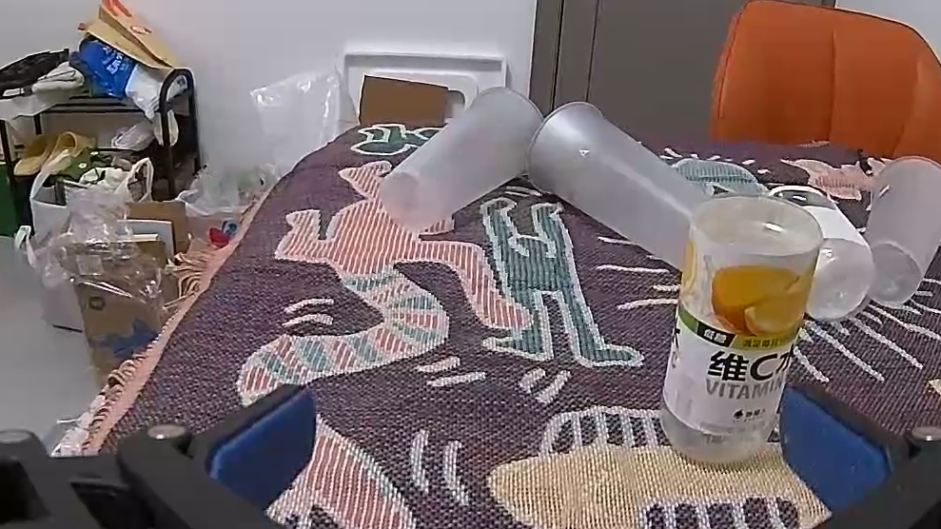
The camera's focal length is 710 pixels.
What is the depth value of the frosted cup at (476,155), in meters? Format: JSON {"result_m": 0.563}
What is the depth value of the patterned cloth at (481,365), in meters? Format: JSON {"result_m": 0.387}
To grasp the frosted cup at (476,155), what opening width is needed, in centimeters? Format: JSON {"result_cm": 6.4}
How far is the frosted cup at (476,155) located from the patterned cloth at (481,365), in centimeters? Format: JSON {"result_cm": 22.2}
